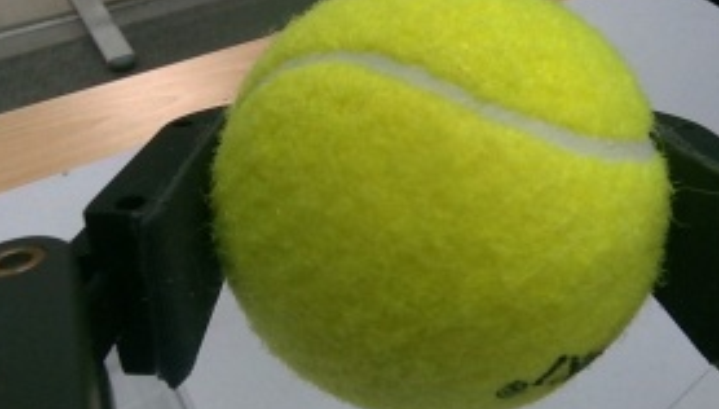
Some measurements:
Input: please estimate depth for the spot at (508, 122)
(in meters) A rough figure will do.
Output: 0.07 m
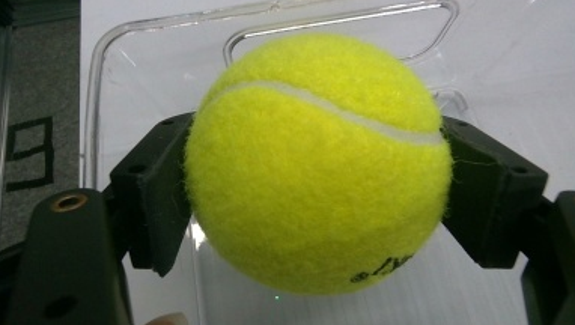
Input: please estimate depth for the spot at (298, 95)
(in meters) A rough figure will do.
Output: 0.07 m
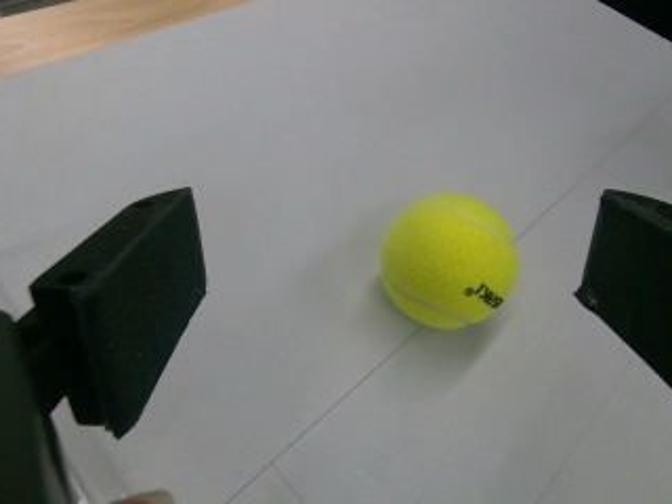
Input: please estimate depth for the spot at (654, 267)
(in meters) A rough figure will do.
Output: 0.08 m
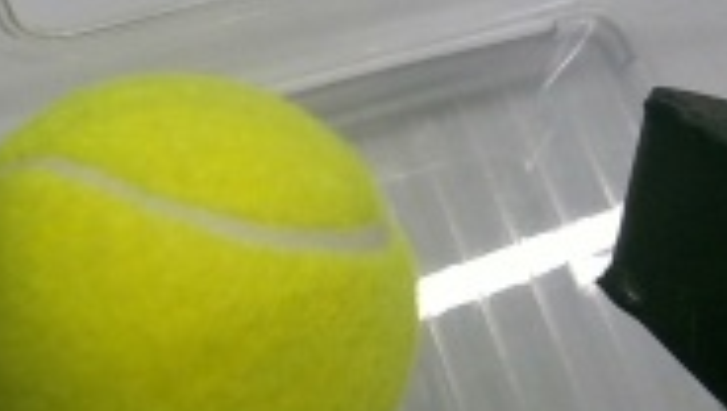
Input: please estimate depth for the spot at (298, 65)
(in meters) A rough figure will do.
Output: 0.18 m
